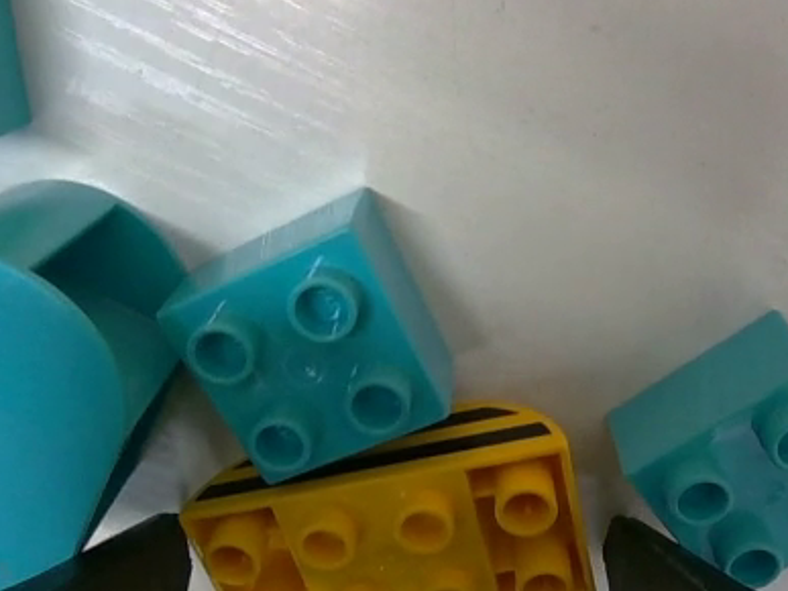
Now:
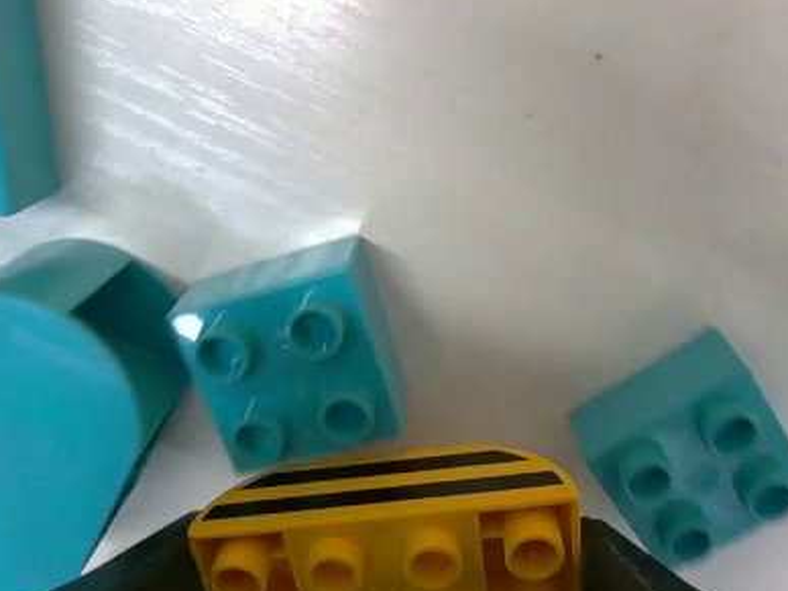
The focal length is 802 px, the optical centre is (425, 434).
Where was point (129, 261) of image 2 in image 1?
[114, 206]
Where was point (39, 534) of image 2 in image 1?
[12, 529]
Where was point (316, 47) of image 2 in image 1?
out of view
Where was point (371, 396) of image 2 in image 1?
[405, 378]
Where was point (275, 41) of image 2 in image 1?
out of view
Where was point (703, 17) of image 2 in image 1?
out of view
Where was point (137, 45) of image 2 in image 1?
out of view
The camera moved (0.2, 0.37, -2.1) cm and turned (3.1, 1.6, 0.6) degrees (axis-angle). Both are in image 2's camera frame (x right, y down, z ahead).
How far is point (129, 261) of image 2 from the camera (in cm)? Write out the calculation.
Same point in image 1: (114, 206)
Lens distortion: small
Corrected for the turn = (114, 206) rotated by (-3.1, -1.6, -0.6) degrees = (90, 253)
Shift in x = 90 − 129 = -39 px
Pixels from centre = 90 − 425 = -335 px
Depth = (focal length × move right − pixels from centre × move ahead) ÷ shift = (802 × 0.2 − (-335) × (-2.1)) ÷ (-39) = (160.4 − 703.5) ÷ (-39) = -543.1 ÷ (-39) = 13.9 cm
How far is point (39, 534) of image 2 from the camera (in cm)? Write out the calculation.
Same point in image 1: (12, 529)
Lens distortion: small
Corrected for the turn = (12, 529) rotated by (-3.1, -1.6, -0.6) degrees = (-19, 580)
Shift in x = -19 − 39 = -58 px
Pixels from centre = -19 − 425 = -444 px
Depth = (focal length × move right − pixels from centre × move ahead) ÷ shift = (802 × 0.2 − (-444) × (-2.1)) ÷ (-58) = (160.4 − 932.4) ÷ (-58) = -772 ÷ (-58) = 13.3 cm
